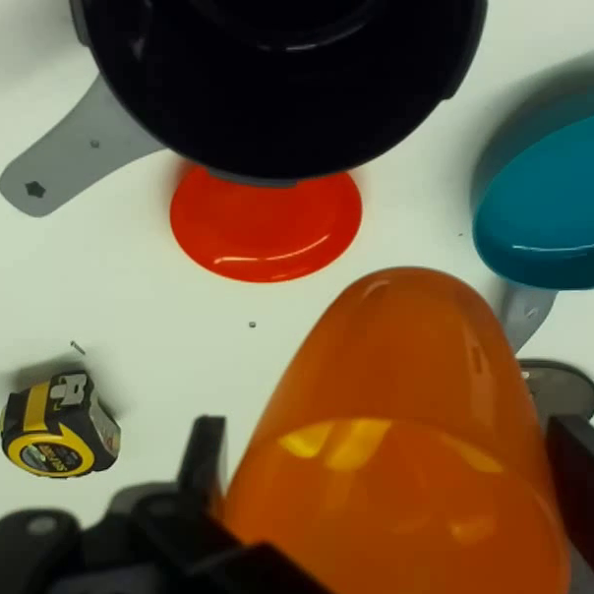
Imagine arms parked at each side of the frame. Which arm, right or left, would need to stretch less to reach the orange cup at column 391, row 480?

right

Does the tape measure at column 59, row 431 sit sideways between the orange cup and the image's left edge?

yes

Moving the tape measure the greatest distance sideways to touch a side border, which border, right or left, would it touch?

right

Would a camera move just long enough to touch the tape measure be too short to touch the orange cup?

no

